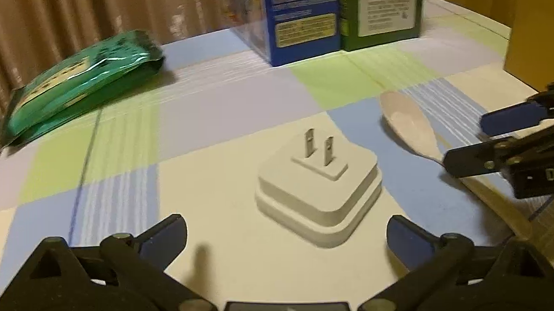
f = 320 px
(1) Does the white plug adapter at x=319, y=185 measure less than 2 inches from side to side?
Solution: No
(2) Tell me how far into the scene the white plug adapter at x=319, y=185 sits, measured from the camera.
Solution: Roughly 6.6 inches
